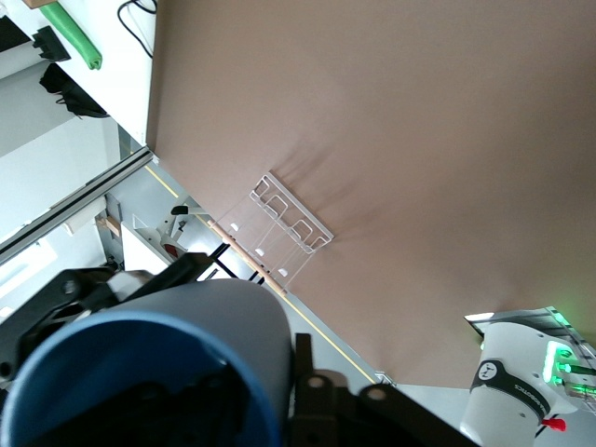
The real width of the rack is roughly 23.3 cm.
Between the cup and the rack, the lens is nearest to the cup.
